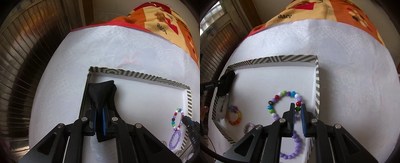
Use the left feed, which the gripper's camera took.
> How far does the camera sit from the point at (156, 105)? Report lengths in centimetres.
roughly 14.3 cm
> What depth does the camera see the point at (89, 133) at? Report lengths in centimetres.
roughly 6.6 cm
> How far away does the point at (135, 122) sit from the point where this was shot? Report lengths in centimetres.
roughly 13.4 cm
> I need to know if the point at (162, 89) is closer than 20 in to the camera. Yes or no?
yes
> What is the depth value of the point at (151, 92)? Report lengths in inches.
roughly 6.1 in
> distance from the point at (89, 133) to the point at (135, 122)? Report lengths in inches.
roughly 4.4 in
